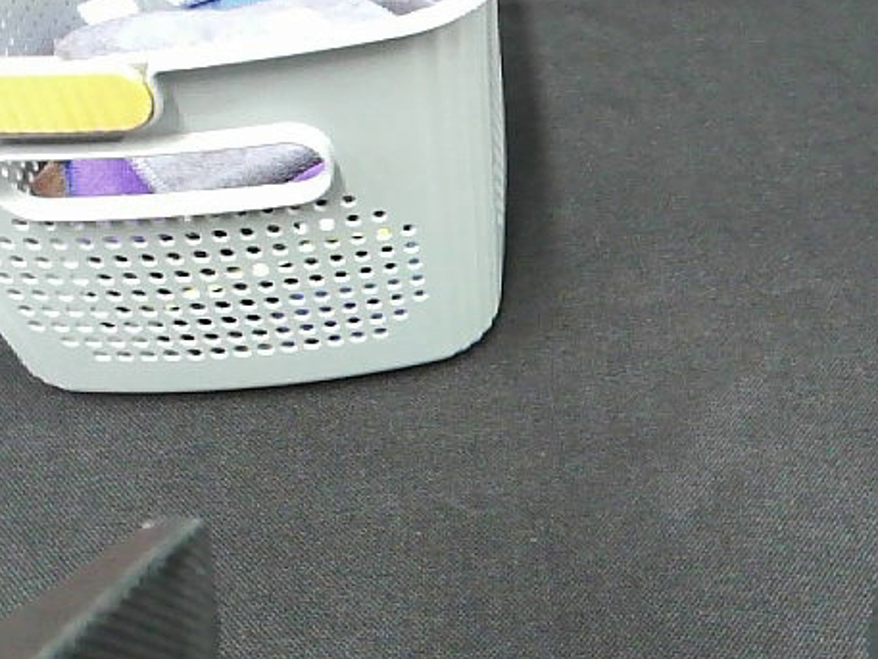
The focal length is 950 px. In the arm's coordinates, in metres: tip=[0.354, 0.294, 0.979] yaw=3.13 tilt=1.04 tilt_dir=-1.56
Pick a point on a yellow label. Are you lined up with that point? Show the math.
Yellow label: at (41, 100)
Going straight down, the gripper lands: below the picture
Error right in the picture ≈ -0.154 m
Error up in the picture ≈ 0.188 m
Picture right, in the arm's axes = (cos(yaw), sin(yaw)) = (cos(3.13), sin(3.13)) = (-1.000, 0.012)
Picture up, in the arm's axes = (-sin(yaw), cos(yaw)) = (-0.012, -1.000)
Move = error right * picture right + error up * picture up = -0.154 * (-1.000, 0.012) + 0.188 * (-0.012, -1.000) = (0.152, -0.190) m
New position = tip + move = (0.354, 0.294) + (0.152, -0.190) = (0.506, 0.104) m
Distance to move = sqrt(0.152^2 + (-0.190)^2) = 0.243 m
Lined up (within 0.02 m)? 0.243 >= 0.02, so no
